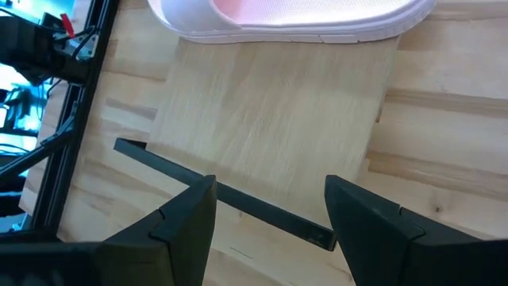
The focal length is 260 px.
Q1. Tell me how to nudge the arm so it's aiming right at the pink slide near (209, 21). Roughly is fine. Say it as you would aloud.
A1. Four centimetres to the left, seven centimetres up.

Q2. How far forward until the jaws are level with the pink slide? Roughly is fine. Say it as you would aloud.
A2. Twelve centimetres.

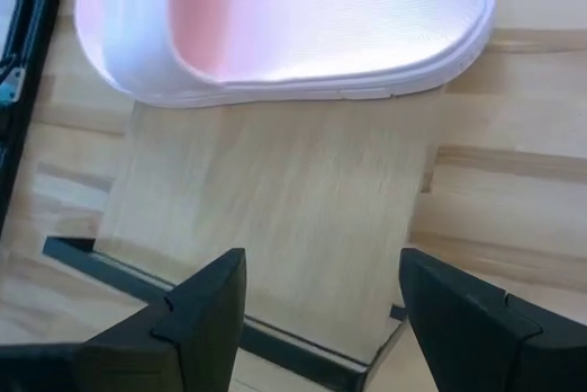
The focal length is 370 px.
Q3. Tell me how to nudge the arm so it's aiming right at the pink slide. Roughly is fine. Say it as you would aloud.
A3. Seven centimetres to the left, six centimetres up.

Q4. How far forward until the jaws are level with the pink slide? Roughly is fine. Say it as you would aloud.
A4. Eleven centimetres.

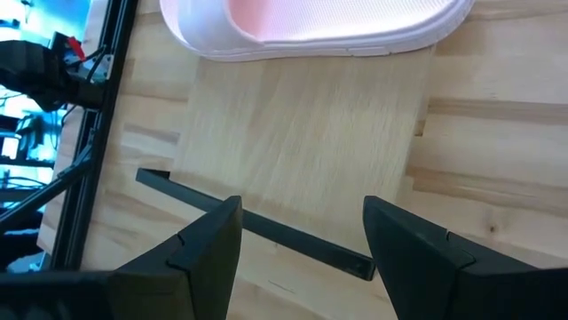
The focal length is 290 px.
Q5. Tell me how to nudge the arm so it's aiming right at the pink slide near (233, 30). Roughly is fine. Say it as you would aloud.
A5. Four centimetres to the left, seven centimetres up.

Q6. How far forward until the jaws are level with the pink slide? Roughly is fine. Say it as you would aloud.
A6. Eleven centimetres.

